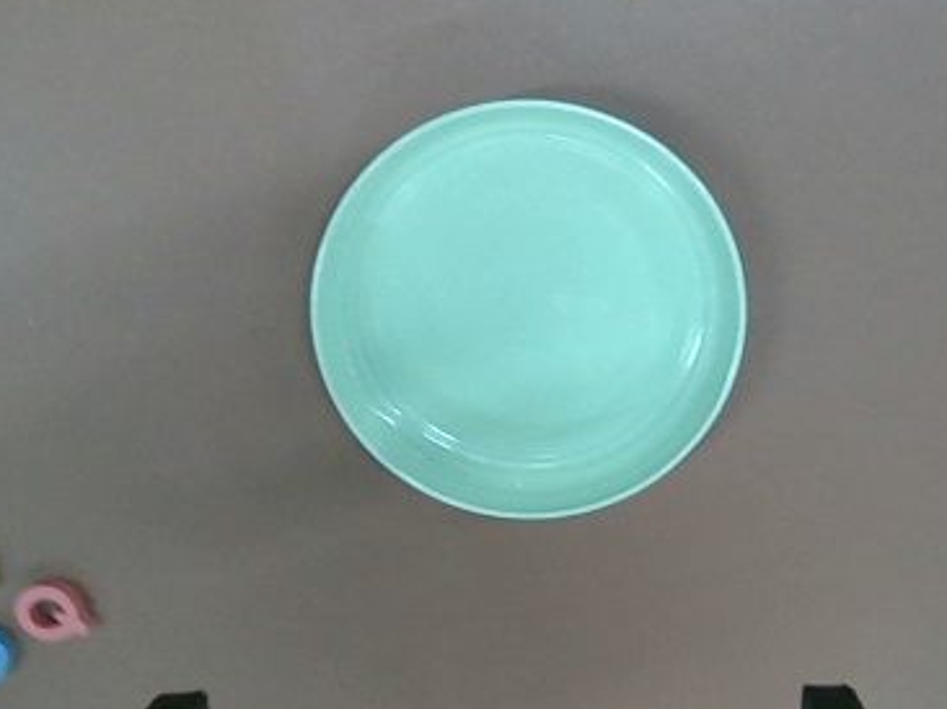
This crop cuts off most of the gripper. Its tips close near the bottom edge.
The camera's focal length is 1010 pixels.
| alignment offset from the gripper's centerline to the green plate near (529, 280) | left 0.7 centimetres / up 5.3 centimetres |
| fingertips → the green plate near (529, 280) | 32.3 centimetres |
